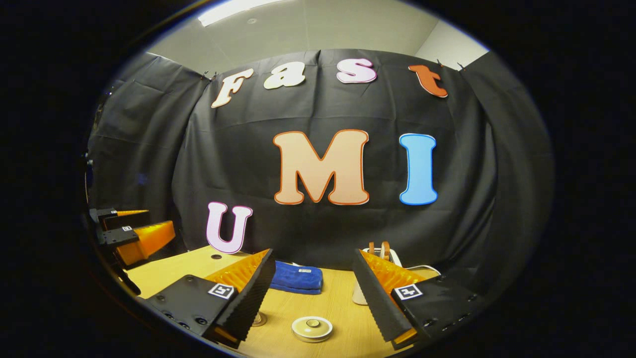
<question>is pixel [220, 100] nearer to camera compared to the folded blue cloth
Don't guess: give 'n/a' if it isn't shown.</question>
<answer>No</answer>
